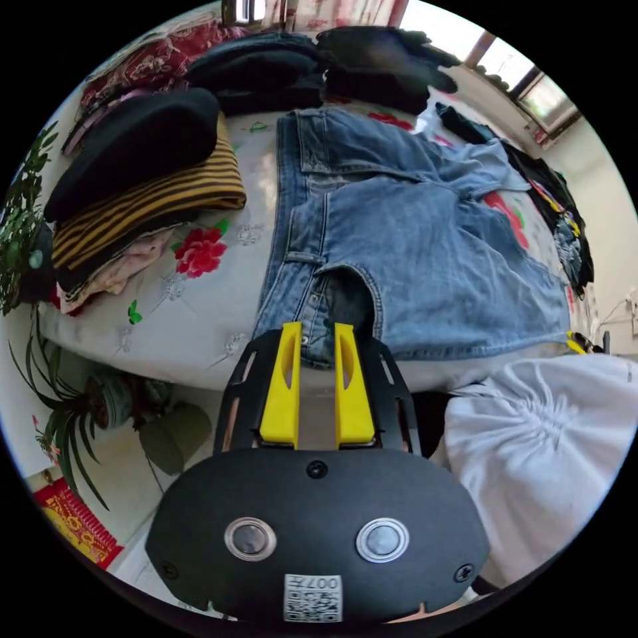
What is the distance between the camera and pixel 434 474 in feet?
0.137

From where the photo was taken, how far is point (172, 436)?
0.594 metres

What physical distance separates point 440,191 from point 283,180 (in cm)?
23.3

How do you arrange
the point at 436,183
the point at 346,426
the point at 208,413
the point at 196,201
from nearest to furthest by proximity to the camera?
1. the point at 346,426
2. the point at 196,201
3. the point at 436,183
4. the point at 208,413

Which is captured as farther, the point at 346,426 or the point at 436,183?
the point at 436,183

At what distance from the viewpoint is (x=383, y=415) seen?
0.068m

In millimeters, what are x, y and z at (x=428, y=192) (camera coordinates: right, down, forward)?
(149, -185, 198)

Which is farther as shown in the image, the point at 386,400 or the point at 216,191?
the point at 216,191

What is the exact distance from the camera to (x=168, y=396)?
33.44 inches

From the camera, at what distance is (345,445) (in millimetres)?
61

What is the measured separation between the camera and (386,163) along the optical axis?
204 mm

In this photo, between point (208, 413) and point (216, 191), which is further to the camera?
point (208, 413)

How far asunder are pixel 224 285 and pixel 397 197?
0.237 metres

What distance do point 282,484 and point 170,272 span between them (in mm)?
259

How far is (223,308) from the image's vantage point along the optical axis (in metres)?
0.188

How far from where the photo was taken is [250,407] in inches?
2.71

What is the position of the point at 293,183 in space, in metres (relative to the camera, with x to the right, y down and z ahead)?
(-0.039, -0.194, 0.215)

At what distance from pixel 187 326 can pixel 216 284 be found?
6.0 cm

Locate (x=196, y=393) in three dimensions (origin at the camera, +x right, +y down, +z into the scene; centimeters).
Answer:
(-74.7, 41.2, 92.5)

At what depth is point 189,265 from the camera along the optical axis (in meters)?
0.191

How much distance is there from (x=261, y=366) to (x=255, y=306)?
118 millimetres

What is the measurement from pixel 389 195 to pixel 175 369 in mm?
344

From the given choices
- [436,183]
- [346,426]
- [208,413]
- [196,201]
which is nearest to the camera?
[346,426]
